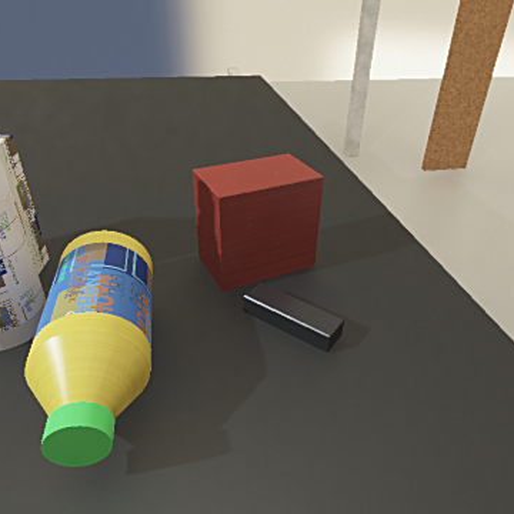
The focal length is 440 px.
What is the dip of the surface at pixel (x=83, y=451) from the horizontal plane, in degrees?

approximately 90°

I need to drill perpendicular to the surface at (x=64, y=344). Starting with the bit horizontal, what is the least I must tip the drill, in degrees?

approximately 55°

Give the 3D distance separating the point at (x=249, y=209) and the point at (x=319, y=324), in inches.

approximately 4 inches

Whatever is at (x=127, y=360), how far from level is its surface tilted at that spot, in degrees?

approximately 63°

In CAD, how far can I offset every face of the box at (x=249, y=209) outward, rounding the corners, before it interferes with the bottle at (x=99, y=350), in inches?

approximately 2 inches

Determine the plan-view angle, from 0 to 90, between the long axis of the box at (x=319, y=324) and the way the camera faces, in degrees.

approximately 54°

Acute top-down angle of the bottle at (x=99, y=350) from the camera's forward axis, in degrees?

approximately 11°

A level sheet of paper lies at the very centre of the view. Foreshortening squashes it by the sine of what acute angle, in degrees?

approximately 34°

